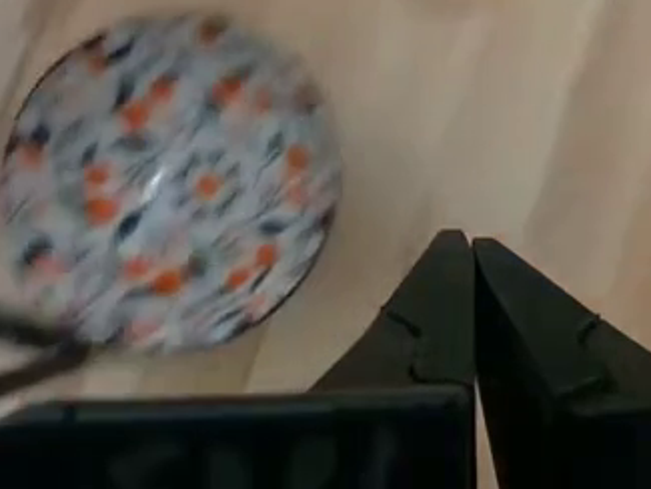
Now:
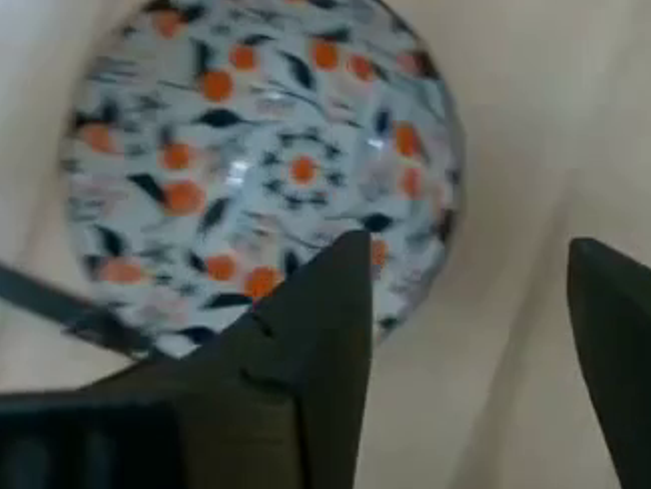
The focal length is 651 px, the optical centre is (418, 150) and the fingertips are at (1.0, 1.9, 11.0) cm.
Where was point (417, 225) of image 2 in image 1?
[303, 227]
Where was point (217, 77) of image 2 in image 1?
[136, 108]
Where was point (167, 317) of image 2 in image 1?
[86, 311]
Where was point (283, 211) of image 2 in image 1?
[190, 219]
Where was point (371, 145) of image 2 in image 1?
[266, 162]
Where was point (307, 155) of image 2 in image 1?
[212, 172]
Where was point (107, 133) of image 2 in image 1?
[38, 155]
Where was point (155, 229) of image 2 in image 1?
[77, 237]
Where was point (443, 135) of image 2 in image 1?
[325, 153]
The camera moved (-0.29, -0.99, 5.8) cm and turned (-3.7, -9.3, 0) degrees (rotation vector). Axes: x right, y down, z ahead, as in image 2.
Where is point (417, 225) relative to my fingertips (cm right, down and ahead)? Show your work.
In image 1: (303, 227)
Lens distortion: small
With the camera's turn undone = (303, 227) rotated by (3.7, 9.3, 0) degrees = (410, 184)
Shift in y = 184 − 225 = -41 px
Pixels from centre = 184 − 150 = 34 px
Depth = (focal length × move down − pixels from centre × move ahead) / shift = (651 × (-0.99) − 34 × 5.8) / (-41) = (-644.49 − 197.2) / (-41) = -841.69 / (-41) = 20.5 cm
Right of the camera = (x − centre x) × depth / focal length = (417 − 418) × 20.5 / 651 = 0.0 cm
Down from the camera = (y − centre y) × depth / focal length = (225 − 150) × 20.5 / 651 = 2.4 cm
From the fingertips = (right, down, depth) − fingertips = (0.0, 2.4, 20.5) − (1.0, 1.9, 11.0) = (-1.0, 0.5, 9.5) cm
Between the fingers? no
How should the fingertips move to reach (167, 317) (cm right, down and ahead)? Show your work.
In image 1: (86, 311)
Lens distortion: small
With the camera's turn undone = (86, 311) rotated by (3.7, 9.3, 0) degrees = (213, 258)
Shift in y = 258 − 317 = -59 px
Pixels from centre = 258 − 150 = 108 px
Depth = (focal length × move down − pixels from centre × move ahead) / shift = (651 × (-0.99) − 108 × 5.8) / (-59) = (-644.49 − 626.4) / (-59) = -1270.89 / (-59) = 21.5 cm
Right of the camera = (x − centre x) × depth / focal length = (167 − 418) × 21.5 / 651 = -8.3 cm
Down from the camera = (y − centre y) × depth / focal length = (317 − 150) × 21.5 / 651 = 5.5 cm
From the fingertips = (right, down, depth) − fingertips = (-8.3, 5.5, 21.5) − (1.0, 1.9, 11.0) = (-9.3, 3.6, 10.5) cm
Between the fingers? no
